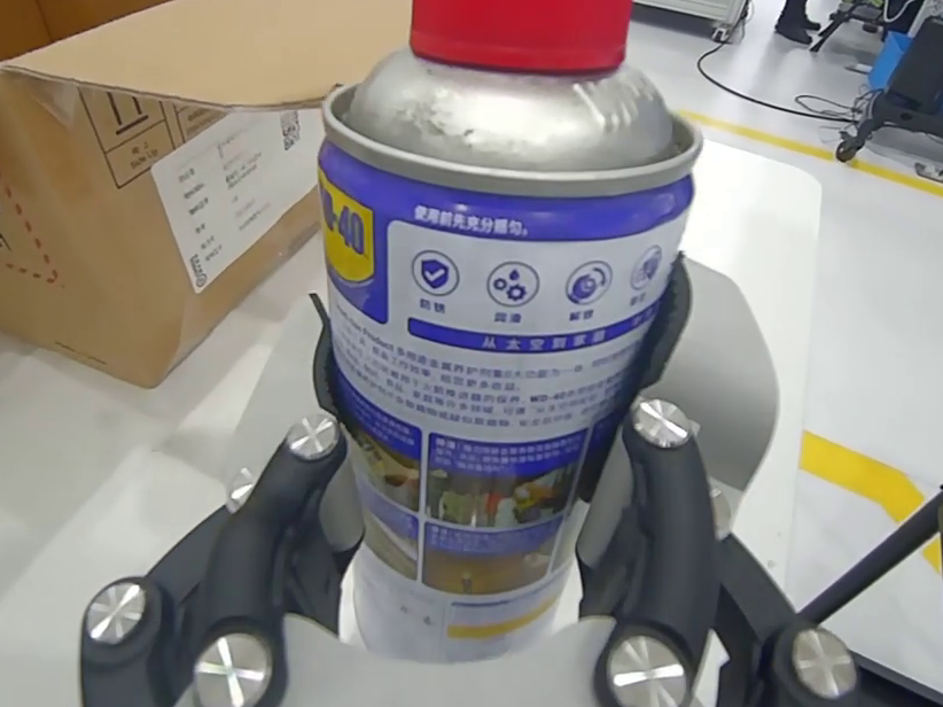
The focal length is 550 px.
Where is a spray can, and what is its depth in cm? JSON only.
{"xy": [506, 180], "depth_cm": 6.9}
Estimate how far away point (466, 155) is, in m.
0.07
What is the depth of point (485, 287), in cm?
7.6
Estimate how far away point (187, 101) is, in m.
0.14
